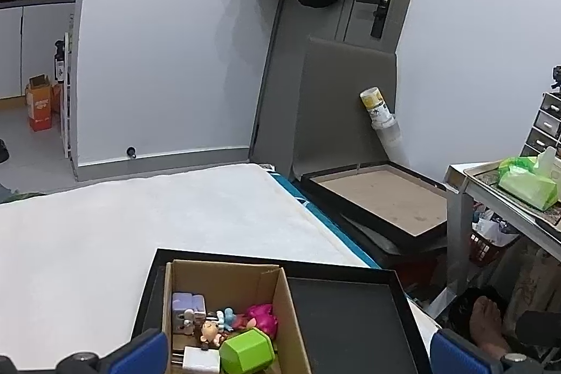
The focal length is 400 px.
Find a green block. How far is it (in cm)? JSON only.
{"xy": [247, 353], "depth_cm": 44.7}
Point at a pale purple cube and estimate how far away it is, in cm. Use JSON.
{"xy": [187, 307], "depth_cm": 49.0}
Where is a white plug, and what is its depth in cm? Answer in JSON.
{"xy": [201, 361], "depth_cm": 45.7}
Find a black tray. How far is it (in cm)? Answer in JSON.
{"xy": [359, 341], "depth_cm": 57.5}
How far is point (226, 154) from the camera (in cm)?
197.6
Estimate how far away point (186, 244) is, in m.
0.690
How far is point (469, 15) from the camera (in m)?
0.965
